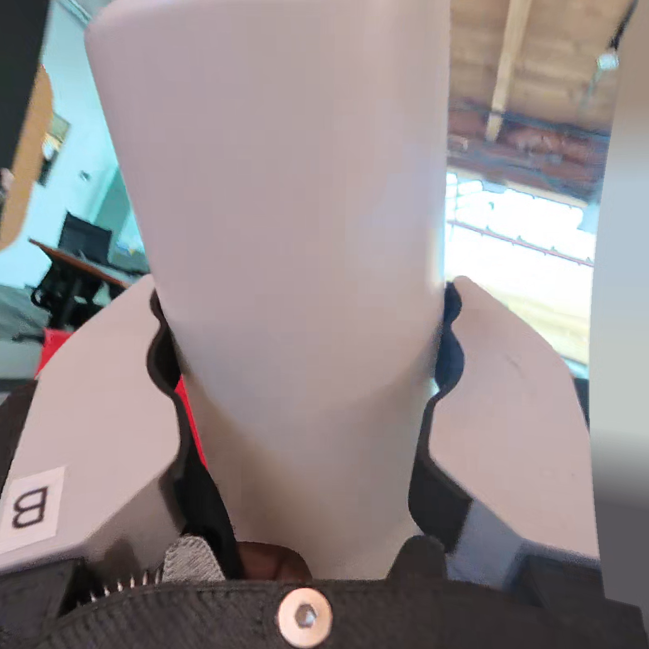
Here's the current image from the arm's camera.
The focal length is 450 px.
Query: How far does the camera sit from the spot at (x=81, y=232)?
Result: ~3066 mm.
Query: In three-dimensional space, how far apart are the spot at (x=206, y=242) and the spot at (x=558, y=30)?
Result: ~3985 mm.
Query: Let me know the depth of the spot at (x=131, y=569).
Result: ~66 mm.
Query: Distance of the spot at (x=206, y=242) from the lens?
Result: ~81 mm.
